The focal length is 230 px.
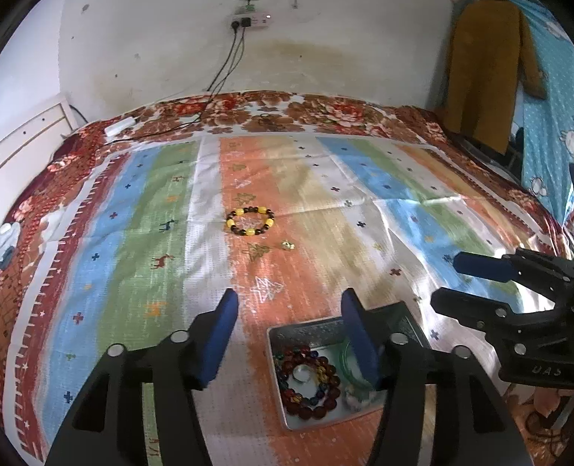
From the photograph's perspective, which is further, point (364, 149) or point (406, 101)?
point (406, 101)

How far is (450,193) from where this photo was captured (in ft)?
1.796

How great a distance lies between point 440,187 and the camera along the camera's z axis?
569 millimetres

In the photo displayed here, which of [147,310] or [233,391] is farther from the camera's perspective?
[147,310]

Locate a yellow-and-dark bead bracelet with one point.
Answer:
[249, 221]

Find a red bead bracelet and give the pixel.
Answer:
(310, 384)

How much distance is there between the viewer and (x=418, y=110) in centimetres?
99.8

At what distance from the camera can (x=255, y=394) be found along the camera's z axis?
7.13 inches

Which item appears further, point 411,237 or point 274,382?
point 411,237

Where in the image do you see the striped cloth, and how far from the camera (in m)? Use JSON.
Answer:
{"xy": [360, 223], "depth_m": 0.399}

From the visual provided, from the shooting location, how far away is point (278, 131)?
74.0cm

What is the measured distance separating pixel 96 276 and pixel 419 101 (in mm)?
1631

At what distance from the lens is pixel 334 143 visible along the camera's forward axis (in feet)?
2.317

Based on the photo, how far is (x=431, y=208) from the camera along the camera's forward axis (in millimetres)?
466

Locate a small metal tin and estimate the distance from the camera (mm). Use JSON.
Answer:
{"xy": [304, 328], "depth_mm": 188}

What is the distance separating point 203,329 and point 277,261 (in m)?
0.238

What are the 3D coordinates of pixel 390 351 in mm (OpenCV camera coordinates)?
(38, 44, 71)

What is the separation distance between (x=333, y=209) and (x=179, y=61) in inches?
37.55

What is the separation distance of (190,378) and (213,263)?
25.5cm

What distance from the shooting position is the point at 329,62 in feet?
2.875

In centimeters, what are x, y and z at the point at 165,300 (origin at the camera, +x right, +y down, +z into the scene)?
(-15.1, 8.3, 24.8)
